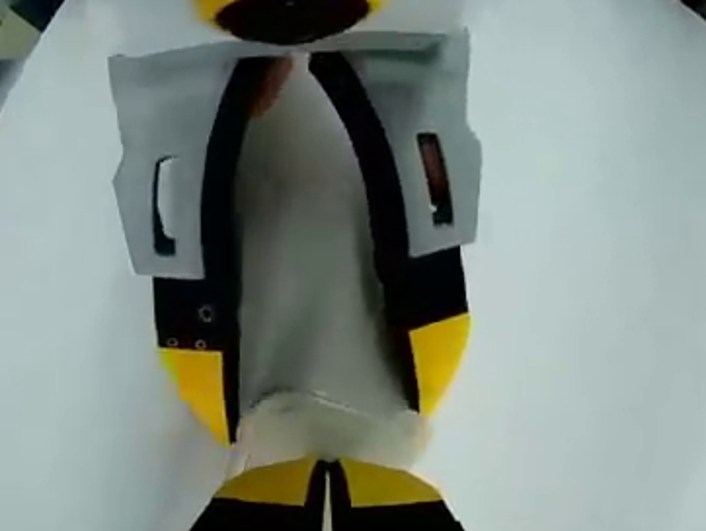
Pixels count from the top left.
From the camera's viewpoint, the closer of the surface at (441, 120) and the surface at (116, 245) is the surface at (441, 120).
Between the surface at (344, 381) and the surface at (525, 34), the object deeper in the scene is the surface at (525, 34).
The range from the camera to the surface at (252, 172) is 0.159 meters.
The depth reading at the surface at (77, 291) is 0.149 meters.
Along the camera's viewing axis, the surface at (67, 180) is 0.155 meters out.
